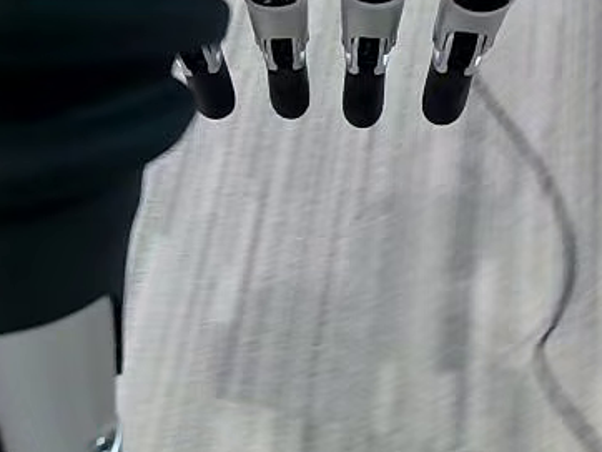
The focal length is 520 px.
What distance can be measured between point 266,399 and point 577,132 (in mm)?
465

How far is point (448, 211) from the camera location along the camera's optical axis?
1.958 ft

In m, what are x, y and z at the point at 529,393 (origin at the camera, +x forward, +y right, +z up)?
(0.514, 0.230, -0.168)

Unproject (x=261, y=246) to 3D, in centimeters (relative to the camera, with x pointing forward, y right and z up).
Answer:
(66.4, -5.0, -2.6)

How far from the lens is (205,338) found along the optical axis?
0.653m

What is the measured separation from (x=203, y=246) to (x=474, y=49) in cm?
57.8

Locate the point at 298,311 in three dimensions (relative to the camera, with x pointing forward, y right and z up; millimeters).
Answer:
(623, -3, -103)

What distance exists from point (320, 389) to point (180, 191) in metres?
0.332

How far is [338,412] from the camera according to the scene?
57.3 cm

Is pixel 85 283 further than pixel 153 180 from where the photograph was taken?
No

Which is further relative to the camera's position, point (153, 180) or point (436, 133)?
point (153, 180)

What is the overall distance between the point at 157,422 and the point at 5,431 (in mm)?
629

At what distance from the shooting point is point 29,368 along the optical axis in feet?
0.213

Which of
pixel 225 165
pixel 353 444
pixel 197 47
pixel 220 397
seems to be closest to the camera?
pixel 197 47

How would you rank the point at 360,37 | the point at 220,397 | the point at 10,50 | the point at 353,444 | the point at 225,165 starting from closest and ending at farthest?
the point at 10,50 → the point at 360,37 → the point at 353,444 → the point at 220,397 → the point at 225,165

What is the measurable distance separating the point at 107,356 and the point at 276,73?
5.09 inches

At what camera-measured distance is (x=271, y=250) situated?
0.658m

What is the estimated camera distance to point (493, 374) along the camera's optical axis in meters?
0.530

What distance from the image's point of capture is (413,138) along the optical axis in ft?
2.096

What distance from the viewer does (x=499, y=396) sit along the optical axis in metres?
0.523

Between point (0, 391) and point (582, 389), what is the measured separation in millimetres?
554

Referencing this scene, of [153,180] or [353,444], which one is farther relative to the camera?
[153,180]

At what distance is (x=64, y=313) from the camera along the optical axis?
6.6cm
